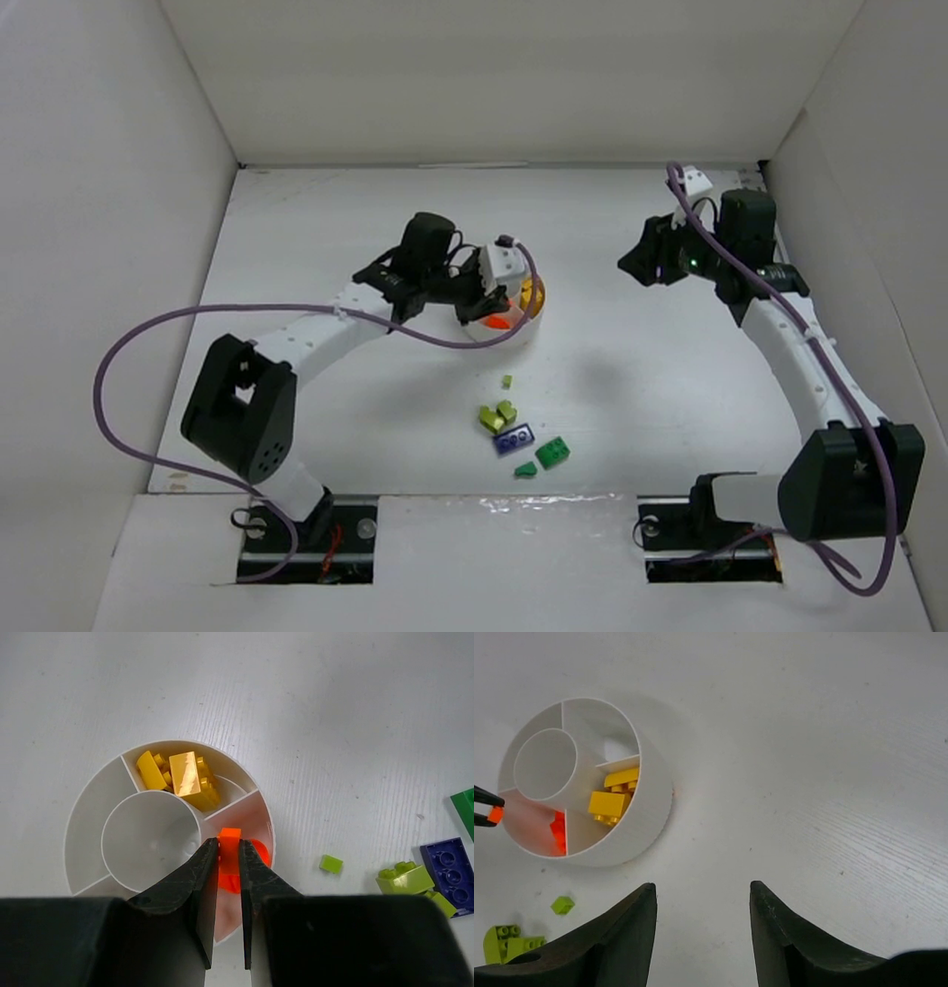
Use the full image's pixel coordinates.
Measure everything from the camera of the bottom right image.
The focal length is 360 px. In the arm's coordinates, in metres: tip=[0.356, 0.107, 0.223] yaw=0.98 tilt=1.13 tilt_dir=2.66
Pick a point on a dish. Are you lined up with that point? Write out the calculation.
Dish: at (646, 823)
Where the gripper would land if it went straight down: (761, 912)
Gap right in the image ~ -0.089 m
Gap up in the image ~ 0.075 m
Image right, in the arm's axes = (cos(yaw), sin(yaw)) = (cos(0.98), sin(0.98)) = (0.557, 0.830)
Image up, in the arm's axes = (-sin(yaw), cos(yaw)) = (-0.830, 0.557)
Move = gap right * image right + gap up * image up = -0.089 * (0.557, 0.830) + 0.075 * (-0.830, 0.557) = (-0.112, -0.032) m
Goal = tip + move = (0.356, 0.107) + (-0.112, -0.032) = (0.244, 0.075) m
Length of the move = sqrt((-0.112)**2 + (-0.032)**2) = 0.116 m
Lined up (within 0.02 m)? 0.116 >= 0.02, so no
